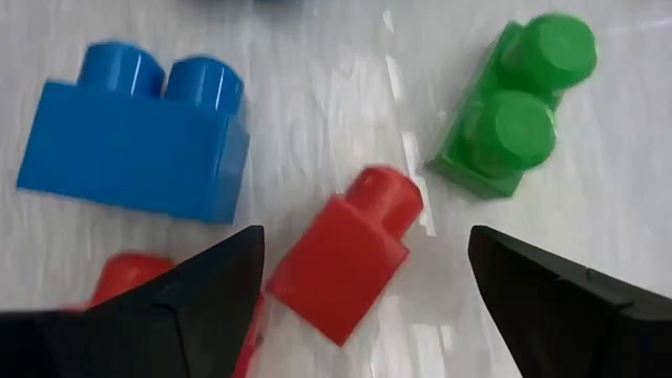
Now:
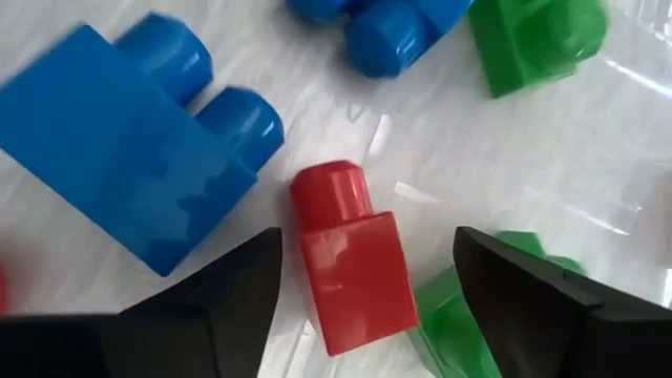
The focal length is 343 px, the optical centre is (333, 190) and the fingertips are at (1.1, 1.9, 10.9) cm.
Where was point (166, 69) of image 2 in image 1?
[124, 79]
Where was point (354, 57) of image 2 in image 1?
out of view
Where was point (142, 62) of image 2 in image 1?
[105, 84]
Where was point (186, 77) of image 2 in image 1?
[142, 76]
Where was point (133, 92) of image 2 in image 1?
[111, 108]
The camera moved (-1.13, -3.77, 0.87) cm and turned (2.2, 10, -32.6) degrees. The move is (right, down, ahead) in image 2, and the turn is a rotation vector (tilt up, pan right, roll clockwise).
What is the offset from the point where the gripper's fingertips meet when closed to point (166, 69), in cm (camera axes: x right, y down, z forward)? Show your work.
In image 1: (124, 79)
Lens distortion: small
With the camera's turn undone = (124, 79) rotated by (-2.2, -10, 32.6) degrees = (144, -39)
Shift in y = -39 − 69 = -108 px
Pixels from centre = -39 − 190 = -229 px
Depth = (focal length × move down − pixels from centre × move ahead) ÷ shift = (343 × (-3.77) − (-229) × 0.87) ÷ (-108) = (-1293.11 − (-199.23)) ÷ (-108) = -1093.88 ÷ (-108) = 10.1 cm
Right of the camera = (x − centre x) × depth ÷ focal length = (166 − 333) × 10.1 ÷ 343 = -4.9 cm
Down from the camera = (y − centre y) × depth ÷ focal length = (69 − 190) × 10.1 ÷ 343 = -3.6 cm
Offset = (right, down, depth) − fingertips = (-4.9, -3.6, 10.1) − (1.1, 1.9, 10.9) = (-6.0, -5.5, -0.8) cm
Would the fingertips close on that exact spot? no
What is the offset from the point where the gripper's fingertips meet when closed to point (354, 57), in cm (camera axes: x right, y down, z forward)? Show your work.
In image 1: out of view, so can't triangulate
Depth ≈ 13.6 cm
Right of the camera = (x − centre x) × depth ÷ focal length = (354 − 333) × 13.6 ÷ 343 = 0.8 cm
Down from the camera = (y − centre y) × depth ÷ focal length = (57 − 190) × 13.6 ÷ 343 = -5.3 cm
Offset = (right, down, depth) − fingertips = (0.8, -5.3, 13.6) − (1.1, 1.9, 10.9) = (-0.3, -7.2, 2.7) cm
Would the fingertips close on that exact spot? no
